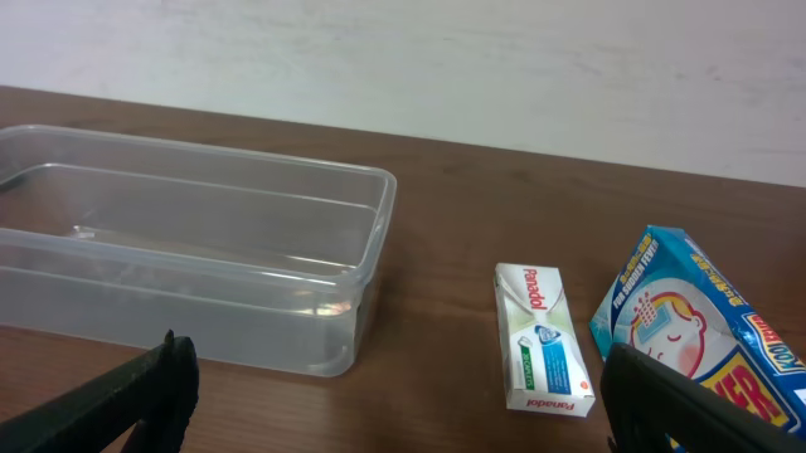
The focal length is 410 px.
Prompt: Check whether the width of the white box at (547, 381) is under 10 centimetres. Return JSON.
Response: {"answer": true}

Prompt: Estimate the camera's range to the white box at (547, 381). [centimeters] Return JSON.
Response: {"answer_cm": 25.6}

